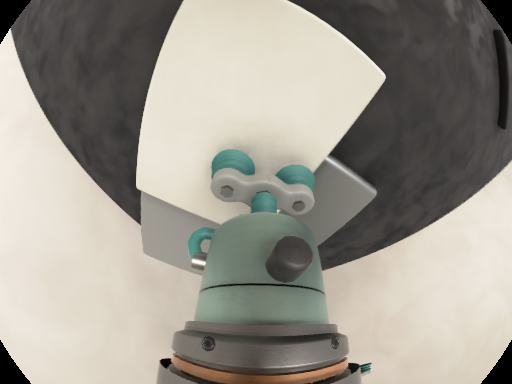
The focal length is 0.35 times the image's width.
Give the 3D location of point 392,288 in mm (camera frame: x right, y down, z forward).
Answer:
(1145, 809, 1026)

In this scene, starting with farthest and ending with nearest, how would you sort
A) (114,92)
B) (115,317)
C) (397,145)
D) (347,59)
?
(115,317) → (397,145) → (114,92) → (347,59)

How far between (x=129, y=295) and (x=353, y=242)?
2.867ft

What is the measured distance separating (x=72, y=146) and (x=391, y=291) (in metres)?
1.880

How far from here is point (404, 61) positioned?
0.094 meters

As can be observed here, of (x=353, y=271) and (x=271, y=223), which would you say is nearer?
(x=271, y=223)

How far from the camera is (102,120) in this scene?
14.5 centimetres

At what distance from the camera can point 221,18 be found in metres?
0.075

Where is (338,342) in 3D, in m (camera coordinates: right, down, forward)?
(0.022, 0.040, 0.032)

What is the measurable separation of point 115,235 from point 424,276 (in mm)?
2141

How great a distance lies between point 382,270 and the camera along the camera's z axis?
3.914 feet

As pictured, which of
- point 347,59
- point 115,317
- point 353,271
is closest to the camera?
point 347,59

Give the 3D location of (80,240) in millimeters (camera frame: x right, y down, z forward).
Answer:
(-725, 200, 459)

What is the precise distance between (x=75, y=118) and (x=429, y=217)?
0.610m

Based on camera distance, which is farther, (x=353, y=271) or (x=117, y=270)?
(x=353, y=271)

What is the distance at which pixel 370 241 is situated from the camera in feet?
0.880

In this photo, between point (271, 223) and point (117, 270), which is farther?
point (117, 270)

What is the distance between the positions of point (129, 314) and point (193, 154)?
84.0 centimetres

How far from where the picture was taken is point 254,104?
116mm

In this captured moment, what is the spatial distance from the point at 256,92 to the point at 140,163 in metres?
0.129

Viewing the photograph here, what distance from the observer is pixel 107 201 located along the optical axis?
2.121 feet

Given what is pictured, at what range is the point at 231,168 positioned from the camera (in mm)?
111

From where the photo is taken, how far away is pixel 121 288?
0.542 meters
